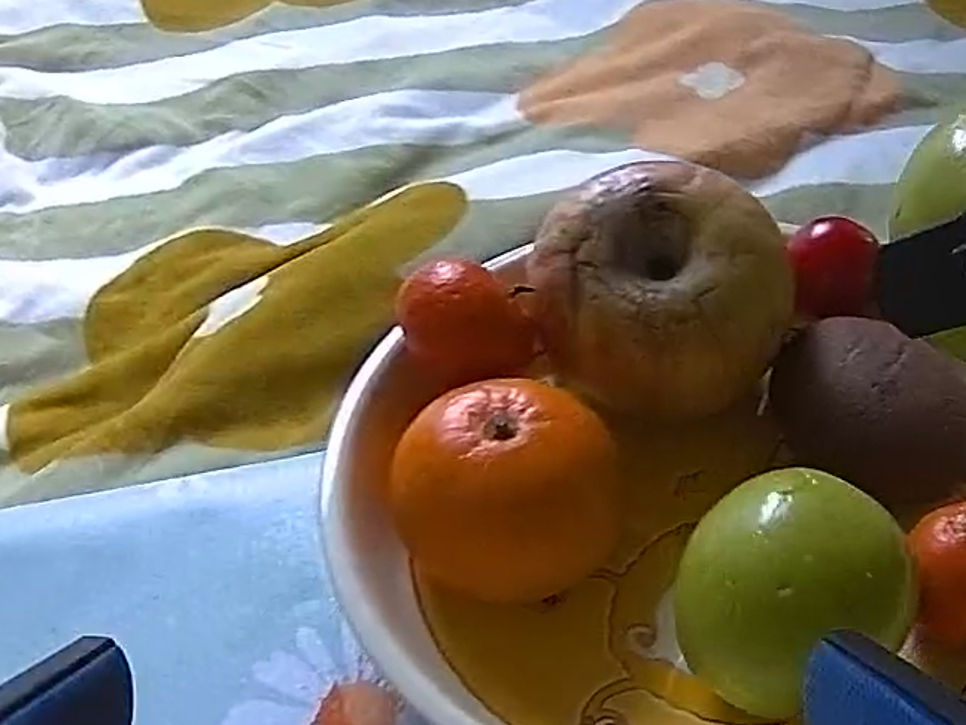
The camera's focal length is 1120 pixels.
Prompt: I'm curious how wide the orange at x=504, y=476 is. Answer in cm.
Response: 5.5 centimeters

Prompt: How wide is the wrinkled brown apple at x=662, y=273, for grasping purposes, in cm?
Response: 6.8 centimeters

Prompt: Which is nearer to us in this shot, the green apple at x=795, y=557 or the orange at x=504, y=476?
Response: the green apple

Prompt: Need depth of the wrinkled brown apple at x=662, y=273 from the camera. Answer in cm.
Response: 28.4 centimeters

